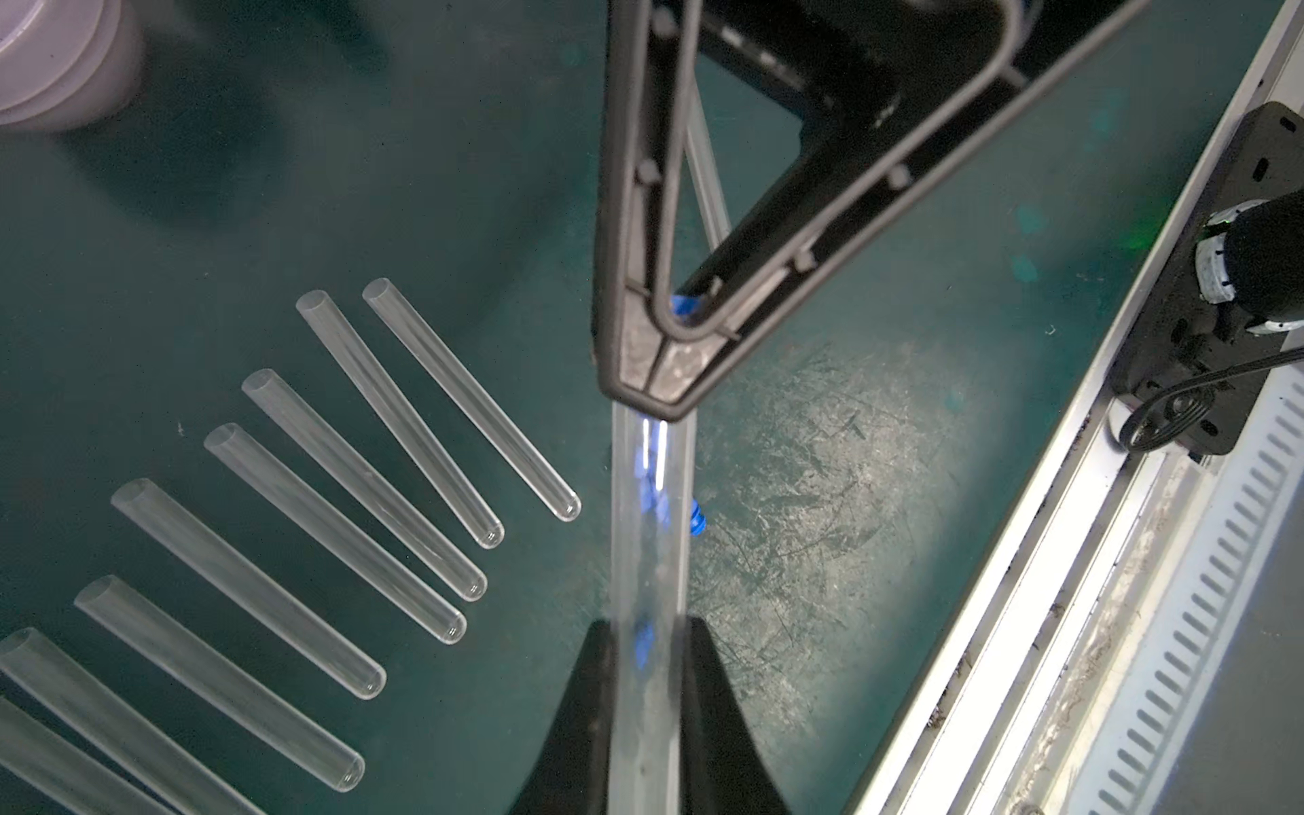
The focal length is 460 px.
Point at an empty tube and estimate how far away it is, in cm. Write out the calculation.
Pixel: (473, 399)
Opposite edges: (371, 283), (576, 517)
Size in pixels = sqrt((576 - 371)^2 + (517 - 283)^2) = 311 px
Actual size ≈ 15.5 cm
Distance from the camera = focal length * actual size / size in pixels = 460 * 15.5 / 311 = 22.9 cm
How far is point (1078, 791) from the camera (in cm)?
23.5
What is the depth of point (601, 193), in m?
0.067
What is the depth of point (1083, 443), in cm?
25.5
